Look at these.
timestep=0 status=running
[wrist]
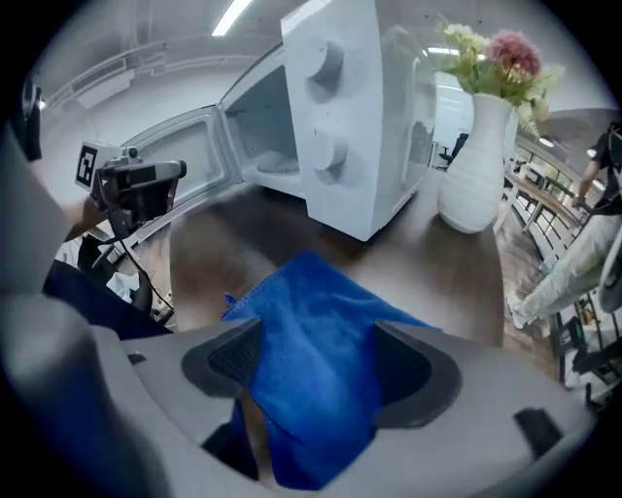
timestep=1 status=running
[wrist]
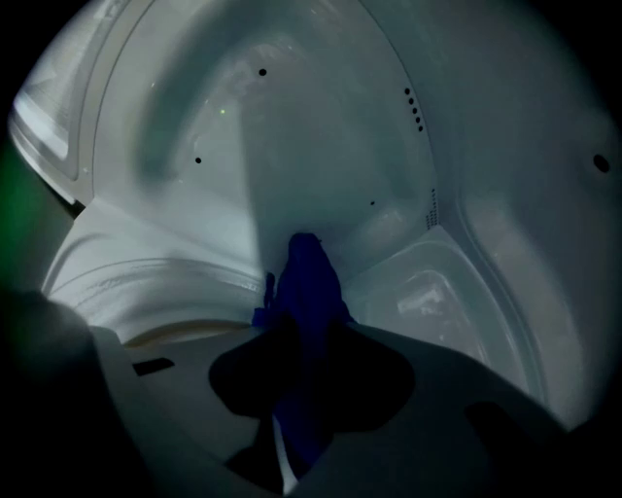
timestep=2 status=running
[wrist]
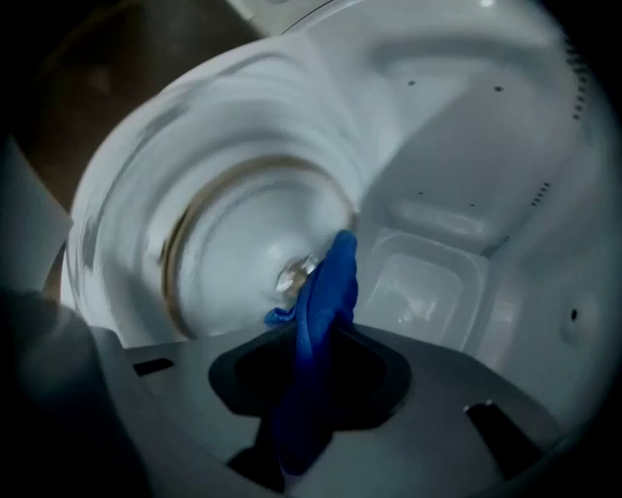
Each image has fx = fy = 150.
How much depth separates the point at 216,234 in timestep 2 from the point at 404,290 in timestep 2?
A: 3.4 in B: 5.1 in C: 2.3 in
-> B
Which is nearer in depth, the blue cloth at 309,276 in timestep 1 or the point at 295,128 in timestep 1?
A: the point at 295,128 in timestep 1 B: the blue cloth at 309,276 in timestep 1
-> A
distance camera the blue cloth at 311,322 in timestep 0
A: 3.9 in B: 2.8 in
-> A
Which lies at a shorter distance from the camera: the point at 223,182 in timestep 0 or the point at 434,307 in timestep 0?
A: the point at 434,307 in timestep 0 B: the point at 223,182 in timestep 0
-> A
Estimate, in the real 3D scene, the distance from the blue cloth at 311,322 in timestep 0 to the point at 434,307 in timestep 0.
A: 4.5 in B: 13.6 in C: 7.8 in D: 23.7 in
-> A
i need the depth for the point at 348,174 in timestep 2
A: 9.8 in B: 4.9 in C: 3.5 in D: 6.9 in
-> B
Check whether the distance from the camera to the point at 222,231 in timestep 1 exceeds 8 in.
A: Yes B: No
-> B
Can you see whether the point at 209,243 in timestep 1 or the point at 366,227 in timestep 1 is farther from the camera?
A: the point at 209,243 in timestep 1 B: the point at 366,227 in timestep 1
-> B
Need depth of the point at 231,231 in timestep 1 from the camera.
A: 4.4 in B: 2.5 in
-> A
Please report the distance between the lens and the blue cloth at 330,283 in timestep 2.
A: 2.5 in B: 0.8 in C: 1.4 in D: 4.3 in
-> D
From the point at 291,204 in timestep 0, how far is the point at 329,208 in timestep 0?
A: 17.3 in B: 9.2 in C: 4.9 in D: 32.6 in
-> C
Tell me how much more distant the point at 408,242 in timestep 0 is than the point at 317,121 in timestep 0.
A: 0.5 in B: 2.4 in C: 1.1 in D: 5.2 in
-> B
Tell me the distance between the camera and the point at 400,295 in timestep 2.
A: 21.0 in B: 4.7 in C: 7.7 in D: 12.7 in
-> C
